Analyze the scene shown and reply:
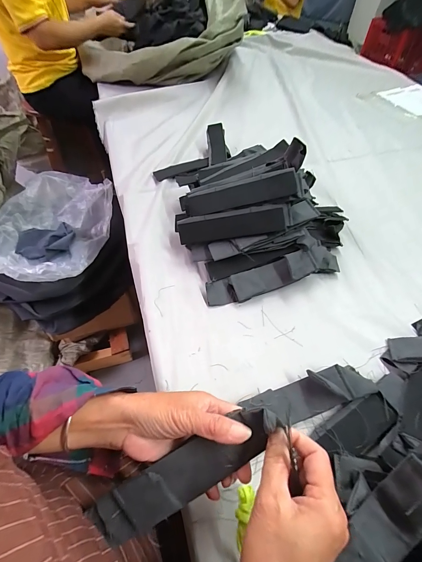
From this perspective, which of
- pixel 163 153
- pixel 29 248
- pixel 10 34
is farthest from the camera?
pixel 10 34

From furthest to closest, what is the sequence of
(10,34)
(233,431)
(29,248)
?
(10,34) → (29,248) → (233,431)

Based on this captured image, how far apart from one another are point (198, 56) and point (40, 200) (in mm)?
756

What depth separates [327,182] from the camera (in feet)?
2.37

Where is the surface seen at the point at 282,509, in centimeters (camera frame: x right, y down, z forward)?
(5.0, 16.0, 19.8)

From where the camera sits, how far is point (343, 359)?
1.401 feet

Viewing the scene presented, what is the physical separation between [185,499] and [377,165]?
2.994 feet

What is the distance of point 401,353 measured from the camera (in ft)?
1.36

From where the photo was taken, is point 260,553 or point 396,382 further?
point 396,382

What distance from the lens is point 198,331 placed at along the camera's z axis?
0.45m

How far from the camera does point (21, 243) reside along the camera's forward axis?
0.89 meters

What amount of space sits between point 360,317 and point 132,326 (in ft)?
2.94

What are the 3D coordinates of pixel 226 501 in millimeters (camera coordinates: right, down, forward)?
(18, 248, 319)

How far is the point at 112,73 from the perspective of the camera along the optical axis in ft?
3.45

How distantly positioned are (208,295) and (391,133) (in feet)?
2.93

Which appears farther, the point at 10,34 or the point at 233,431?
the point at 10,34

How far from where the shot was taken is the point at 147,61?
3.269 feet

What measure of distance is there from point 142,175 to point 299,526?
0.73m

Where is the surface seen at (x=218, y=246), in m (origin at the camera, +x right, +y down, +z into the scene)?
(0.014, -0.062, 0.507)

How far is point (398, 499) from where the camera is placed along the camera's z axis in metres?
0.27

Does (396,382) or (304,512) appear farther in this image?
(396,382)

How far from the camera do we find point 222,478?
0.26m

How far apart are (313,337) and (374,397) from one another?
11.3cm
